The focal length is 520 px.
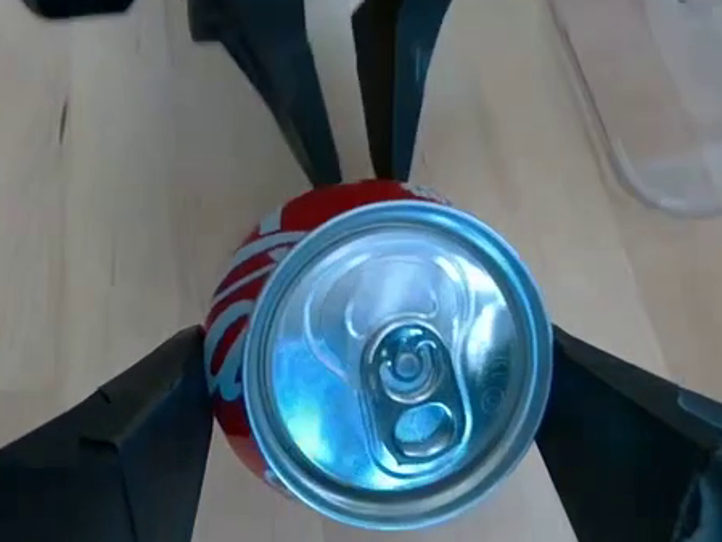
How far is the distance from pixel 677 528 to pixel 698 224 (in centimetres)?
19.3

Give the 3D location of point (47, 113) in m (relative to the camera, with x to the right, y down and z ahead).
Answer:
(-0.148, -0.075, 0.235)

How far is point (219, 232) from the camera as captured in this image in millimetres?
218

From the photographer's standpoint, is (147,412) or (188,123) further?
(188,123)

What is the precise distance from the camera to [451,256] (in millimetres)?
97

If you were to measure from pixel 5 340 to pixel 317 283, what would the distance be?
17.4 centimetres

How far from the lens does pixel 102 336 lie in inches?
7.97

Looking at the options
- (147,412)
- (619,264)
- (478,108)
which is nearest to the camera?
(147,412)

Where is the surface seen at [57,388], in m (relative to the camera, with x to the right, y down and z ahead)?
(-0.119, 0.046, 0.196)

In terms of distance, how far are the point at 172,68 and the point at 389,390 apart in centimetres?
21.3

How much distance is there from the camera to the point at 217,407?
0.303 ft

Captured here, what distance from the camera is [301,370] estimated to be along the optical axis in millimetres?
95

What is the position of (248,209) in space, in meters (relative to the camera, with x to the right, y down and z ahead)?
(-0.049, -0.026, 0.222)

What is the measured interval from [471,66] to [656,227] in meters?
0.108

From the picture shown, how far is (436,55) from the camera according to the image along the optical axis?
25.0 centimetres

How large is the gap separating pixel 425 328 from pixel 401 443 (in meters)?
0.022

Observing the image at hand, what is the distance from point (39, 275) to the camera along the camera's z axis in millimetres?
209

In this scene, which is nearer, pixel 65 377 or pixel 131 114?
pixel 65 377

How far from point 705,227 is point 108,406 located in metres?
0.241

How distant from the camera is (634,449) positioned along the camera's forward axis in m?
0.076

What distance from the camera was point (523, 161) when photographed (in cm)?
23.3

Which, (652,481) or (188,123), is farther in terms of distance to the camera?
(188,123)

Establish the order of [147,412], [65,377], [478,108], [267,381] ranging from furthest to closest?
[478,108]
[65,377]
[267,381]
[147,412]
